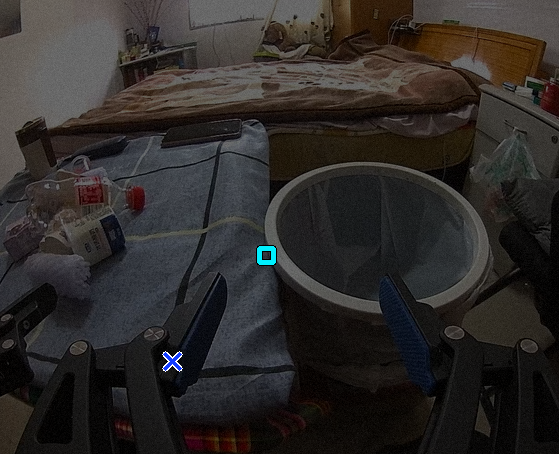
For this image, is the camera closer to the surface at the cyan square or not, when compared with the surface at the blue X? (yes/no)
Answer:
no
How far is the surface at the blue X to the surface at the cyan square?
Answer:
198 millimeters
